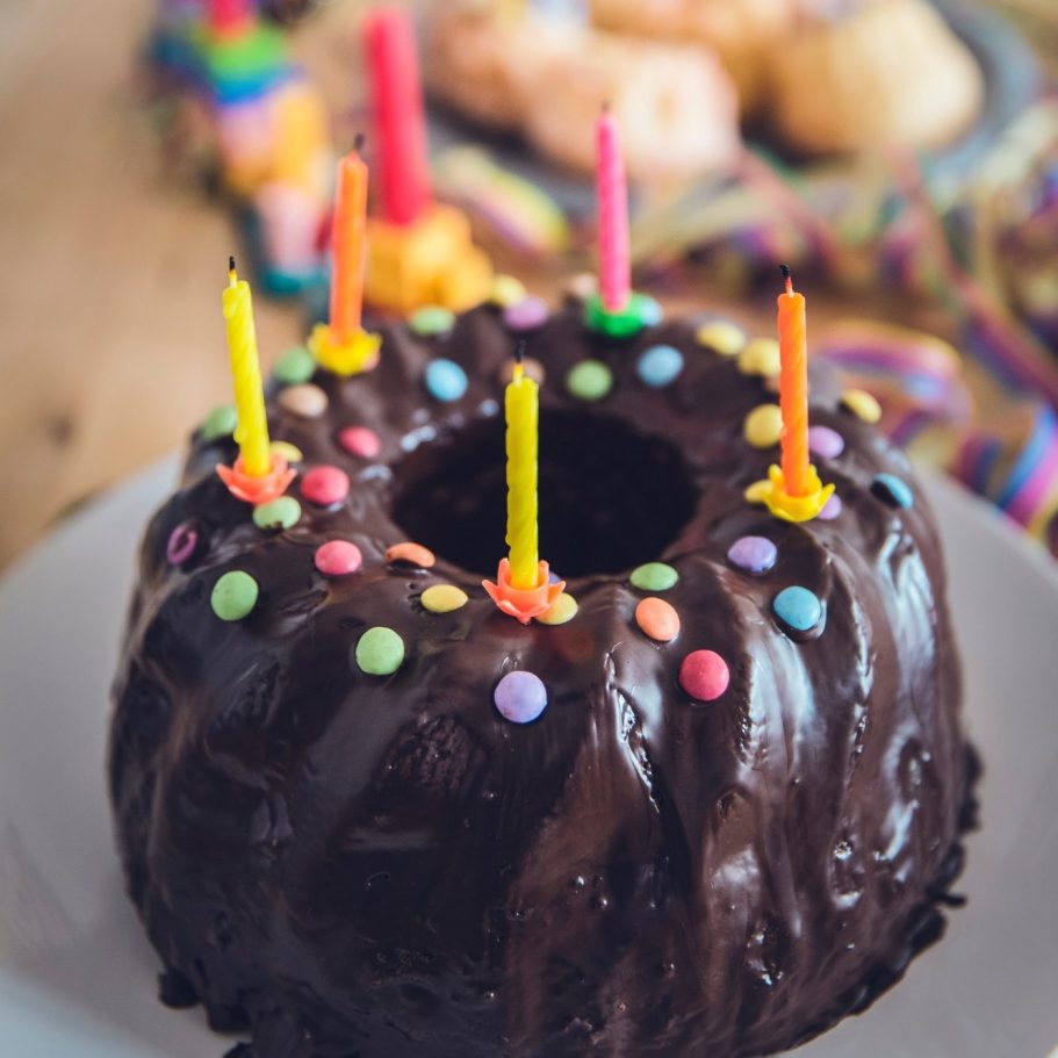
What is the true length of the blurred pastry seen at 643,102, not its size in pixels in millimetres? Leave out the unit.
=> 80
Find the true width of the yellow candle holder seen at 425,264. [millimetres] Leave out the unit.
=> 45
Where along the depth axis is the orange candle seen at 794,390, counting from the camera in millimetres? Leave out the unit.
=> 504
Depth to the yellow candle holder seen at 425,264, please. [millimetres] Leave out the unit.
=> 794
